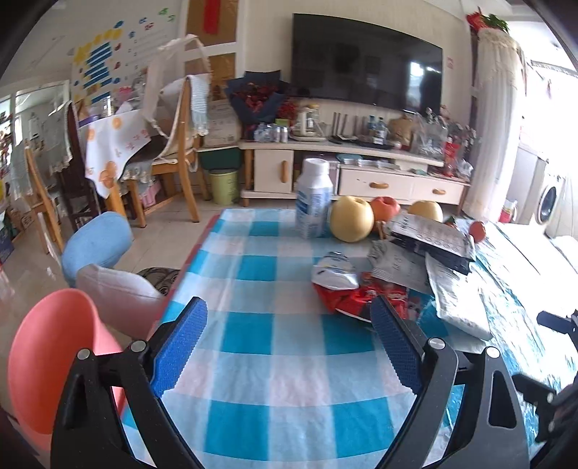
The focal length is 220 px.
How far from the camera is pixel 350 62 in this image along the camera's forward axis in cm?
116.2

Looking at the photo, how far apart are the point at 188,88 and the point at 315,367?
4.191ft

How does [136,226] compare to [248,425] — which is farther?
[136,226]

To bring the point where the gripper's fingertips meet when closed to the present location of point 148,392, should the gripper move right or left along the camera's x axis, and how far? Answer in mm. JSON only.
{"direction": "left", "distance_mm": 42}

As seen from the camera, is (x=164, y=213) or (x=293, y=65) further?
(x=164, y=213)

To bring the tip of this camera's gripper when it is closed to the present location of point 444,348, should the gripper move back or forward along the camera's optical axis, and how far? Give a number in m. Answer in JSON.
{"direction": "back", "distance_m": 0.069}

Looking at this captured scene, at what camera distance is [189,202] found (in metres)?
1.255

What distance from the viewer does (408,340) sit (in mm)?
72

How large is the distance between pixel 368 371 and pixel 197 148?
1.559 meters

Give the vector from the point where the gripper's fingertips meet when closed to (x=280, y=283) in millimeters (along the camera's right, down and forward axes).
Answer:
(-14, 26, 169)

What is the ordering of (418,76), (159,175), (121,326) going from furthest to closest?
1. (159,175)
2. (418,76)
3. (121,326)

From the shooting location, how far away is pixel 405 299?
228 millimetres

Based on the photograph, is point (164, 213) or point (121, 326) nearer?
point (121, 326)

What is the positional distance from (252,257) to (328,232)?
149mm

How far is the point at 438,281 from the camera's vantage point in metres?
0.217

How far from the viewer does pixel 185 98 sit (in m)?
0.911

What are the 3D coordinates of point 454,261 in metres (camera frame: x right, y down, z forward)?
(0.222, 0.030, 0.241)

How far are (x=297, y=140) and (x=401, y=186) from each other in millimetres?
783

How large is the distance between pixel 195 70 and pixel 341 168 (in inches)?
51.69

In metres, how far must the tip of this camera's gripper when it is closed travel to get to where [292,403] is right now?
0.119

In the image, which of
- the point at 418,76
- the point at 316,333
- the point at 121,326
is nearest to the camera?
the point at 316,333

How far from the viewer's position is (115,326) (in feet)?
0.903

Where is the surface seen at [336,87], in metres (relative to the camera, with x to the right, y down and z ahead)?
(0.323, -1.069, 1.281)

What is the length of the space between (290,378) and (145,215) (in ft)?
5.535

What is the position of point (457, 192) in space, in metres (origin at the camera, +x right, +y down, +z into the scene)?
(1.359, -0.377, 1.415)

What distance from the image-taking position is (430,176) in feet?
4.455

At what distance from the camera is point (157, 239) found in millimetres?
1185
